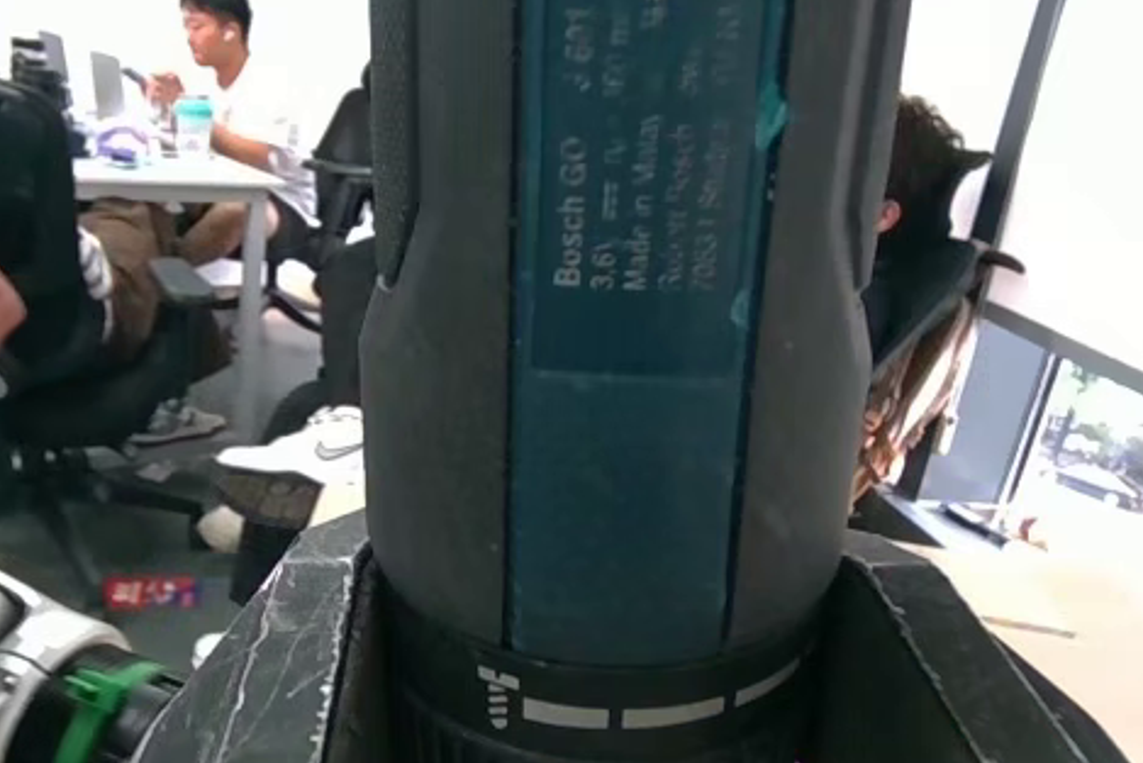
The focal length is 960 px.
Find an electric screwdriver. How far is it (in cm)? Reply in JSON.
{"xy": [637, 88], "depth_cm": 5.7}
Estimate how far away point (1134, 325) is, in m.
1.074
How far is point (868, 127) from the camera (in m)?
0.062
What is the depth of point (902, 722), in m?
0.066
